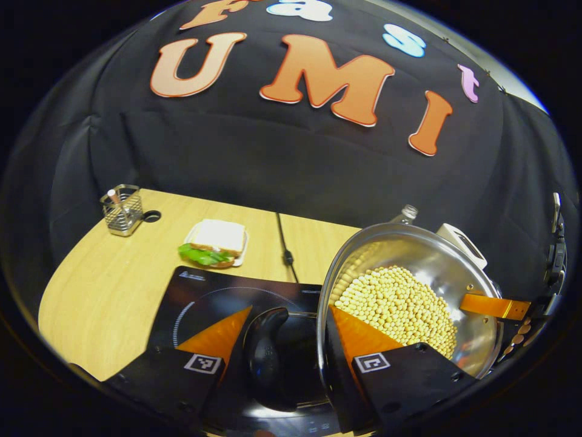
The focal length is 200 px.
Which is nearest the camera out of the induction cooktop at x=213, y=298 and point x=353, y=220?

the induction cooktop at x=213, y=298

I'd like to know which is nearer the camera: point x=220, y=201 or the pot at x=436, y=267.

the pot at x=436, y=267

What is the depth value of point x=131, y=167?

52.6 cm

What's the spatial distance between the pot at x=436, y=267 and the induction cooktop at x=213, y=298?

34.1 cm

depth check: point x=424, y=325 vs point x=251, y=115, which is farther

point x=251, y=115

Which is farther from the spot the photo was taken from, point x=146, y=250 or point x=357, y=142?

point x=357, y=142

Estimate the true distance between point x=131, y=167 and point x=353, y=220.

88.7 cm

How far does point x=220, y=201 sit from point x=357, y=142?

49.6 cm

